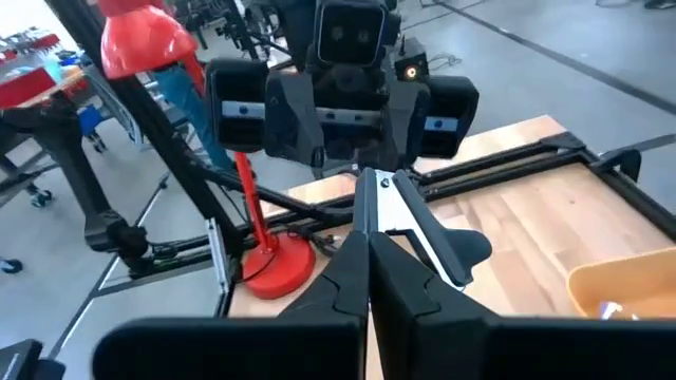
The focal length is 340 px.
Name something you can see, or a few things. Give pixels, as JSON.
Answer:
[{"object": "remover", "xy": [411, 221]}]

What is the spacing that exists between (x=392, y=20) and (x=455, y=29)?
461.6 cm

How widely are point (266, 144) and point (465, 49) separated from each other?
3884 millimetres

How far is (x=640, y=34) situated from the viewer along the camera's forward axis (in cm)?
265.0

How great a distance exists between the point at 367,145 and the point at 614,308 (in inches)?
15.43

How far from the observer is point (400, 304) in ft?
0.223

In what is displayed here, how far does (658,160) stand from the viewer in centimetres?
165.6

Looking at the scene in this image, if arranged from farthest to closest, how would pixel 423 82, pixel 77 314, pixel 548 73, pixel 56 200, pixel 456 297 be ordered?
pixel 56 200
pixel 548 73
pixel 77 314
pixel 423 82
pixel 456 297

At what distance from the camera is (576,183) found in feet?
2.027

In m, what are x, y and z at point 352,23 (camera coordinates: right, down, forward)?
(0.011, -0.114, 0.238)

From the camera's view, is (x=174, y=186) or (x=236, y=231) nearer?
(x=236, y=231)

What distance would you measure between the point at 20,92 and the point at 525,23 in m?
5.324

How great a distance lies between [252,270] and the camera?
0.672 m

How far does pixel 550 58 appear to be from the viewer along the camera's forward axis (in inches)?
110.34

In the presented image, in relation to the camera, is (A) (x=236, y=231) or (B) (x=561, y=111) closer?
(A) (x=236, y=231)

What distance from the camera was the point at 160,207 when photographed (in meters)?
2.916

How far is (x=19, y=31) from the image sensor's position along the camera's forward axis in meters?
4.001

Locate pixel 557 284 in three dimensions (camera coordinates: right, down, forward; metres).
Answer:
(0.316, 0.138, 0.487)
